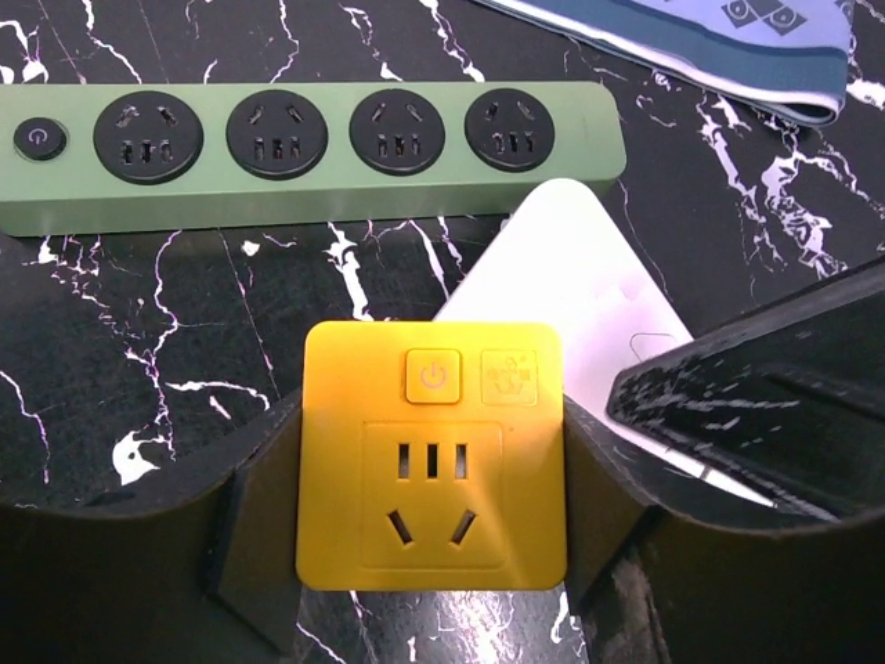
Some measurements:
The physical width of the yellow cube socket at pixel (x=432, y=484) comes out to 5.7 cm.
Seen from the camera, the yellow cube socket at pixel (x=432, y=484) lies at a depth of 11.6 cm.
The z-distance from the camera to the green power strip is 18.4 cm.
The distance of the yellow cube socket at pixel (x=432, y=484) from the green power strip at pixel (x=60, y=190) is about 16.9 cm.
